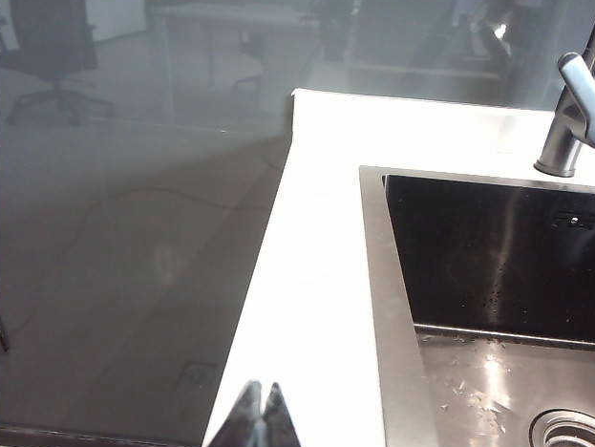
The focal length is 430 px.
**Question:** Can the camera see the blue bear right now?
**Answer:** No.

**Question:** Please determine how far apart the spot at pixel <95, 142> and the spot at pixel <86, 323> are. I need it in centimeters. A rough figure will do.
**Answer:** 35

